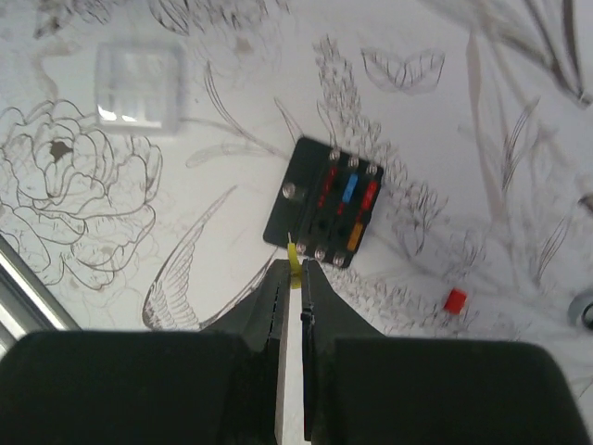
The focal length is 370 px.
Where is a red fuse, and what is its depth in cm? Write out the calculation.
Location: (456, 301)
Opposite edges: (450, 313), (461, 290)
Size in the image = √((461 − 450)² + (313 − 290)²) = 25 px
Actual size ≈ 2.0 cm
Distance from the camera = focal length × actual size / size in the image = 370 × 2.0 / 25 = 29.6 cm
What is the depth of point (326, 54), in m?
0.276
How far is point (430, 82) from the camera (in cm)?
28.4
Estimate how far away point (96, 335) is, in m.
0.033
